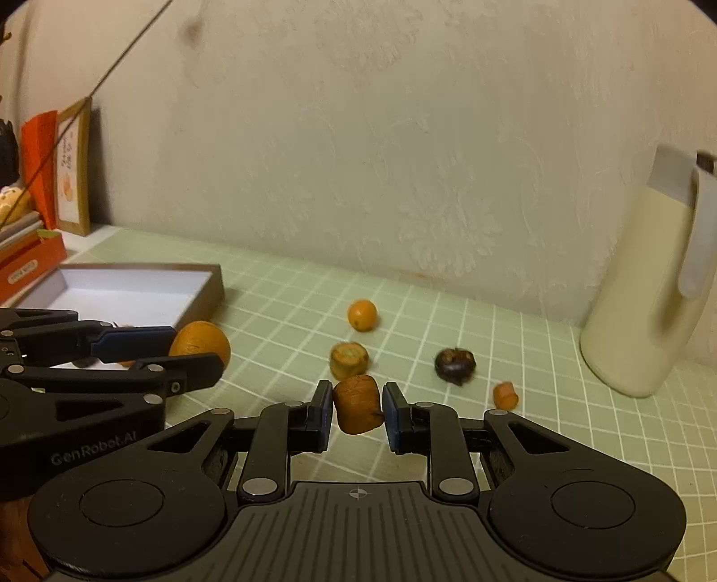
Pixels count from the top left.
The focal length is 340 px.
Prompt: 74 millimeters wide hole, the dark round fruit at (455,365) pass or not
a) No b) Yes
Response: b) Yes

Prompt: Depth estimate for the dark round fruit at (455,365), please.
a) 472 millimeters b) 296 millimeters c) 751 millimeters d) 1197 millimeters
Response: b) 296 millimeters

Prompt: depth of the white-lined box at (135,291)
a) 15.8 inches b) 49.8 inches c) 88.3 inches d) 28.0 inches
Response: a) 15.8 inches

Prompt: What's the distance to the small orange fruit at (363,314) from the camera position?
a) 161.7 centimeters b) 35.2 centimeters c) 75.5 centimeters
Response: b) 35.2 centimeters

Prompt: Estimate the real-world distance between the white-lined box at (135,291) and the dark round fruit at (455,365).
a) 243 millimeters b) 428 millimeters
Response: b) 428 millimeters

